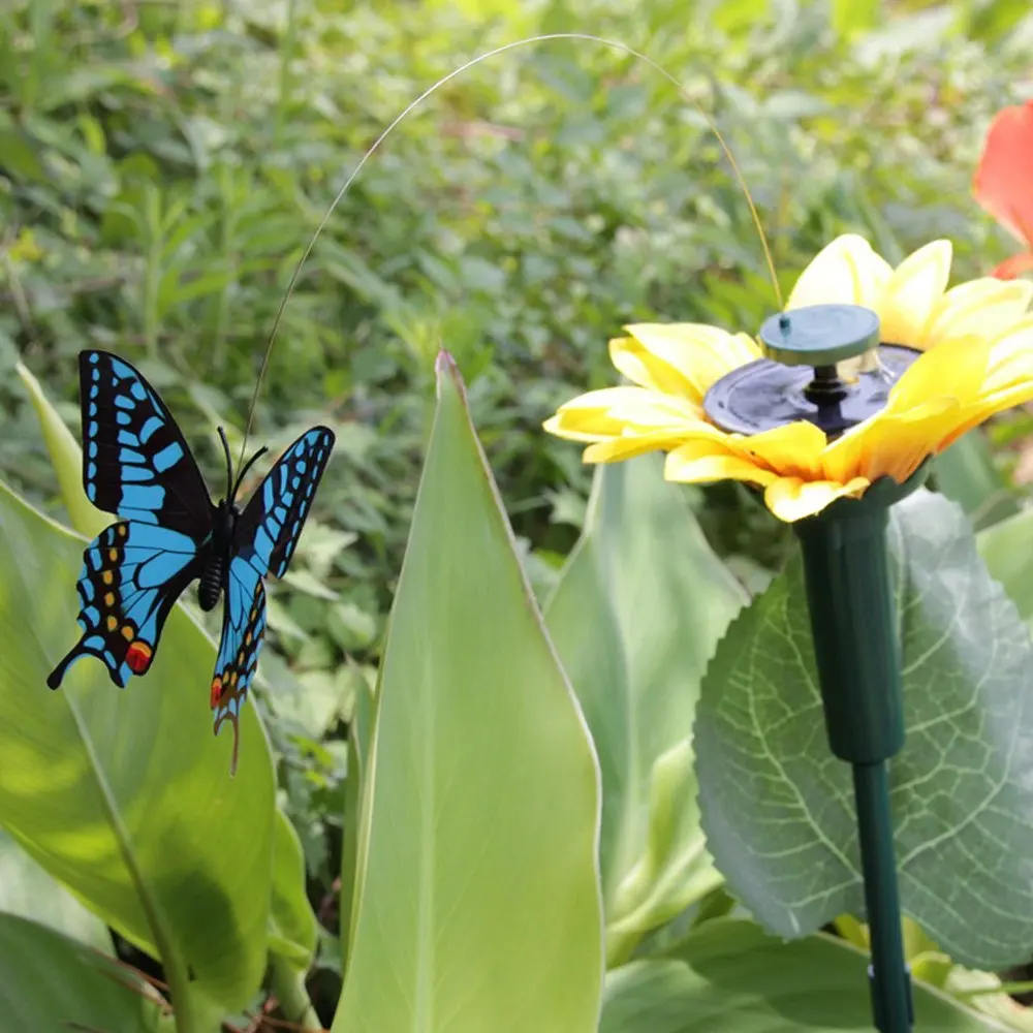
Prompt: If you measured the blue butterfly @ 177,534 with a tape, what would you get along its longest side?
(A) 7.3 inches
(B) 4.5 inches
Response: B

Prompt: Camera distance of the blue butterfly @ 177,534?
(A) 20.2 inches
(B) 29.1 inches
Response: A

